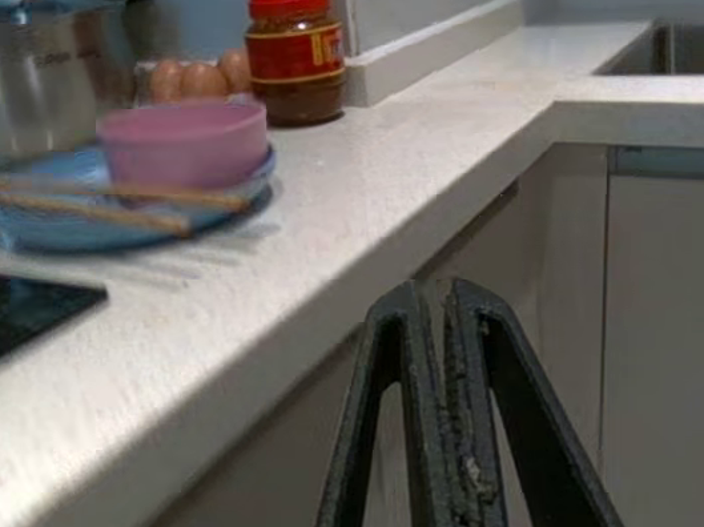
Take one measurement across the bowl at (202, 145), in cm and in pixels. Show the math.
True size ~ 10.9 cm
Edge pixels: (104, 151), (268, 142)
Size in the image = sqrt((268 - 104)**2 + (151 - 142)**2) = 164 px
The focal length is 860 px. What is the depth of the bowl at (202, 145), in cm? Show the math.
Depth = focal length * true size / size in the image = 860 * 10.9 / 164 = 57.2 cm
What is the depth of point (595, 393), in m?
0.893
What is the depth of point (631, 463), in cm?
91.7
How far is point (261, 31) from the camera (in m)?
0.764
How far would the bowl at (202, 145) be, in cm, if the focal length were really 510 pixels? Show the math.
Depth = focal length * true size / size in the image = 510 * 10.9 / 164 = 33.9 cm
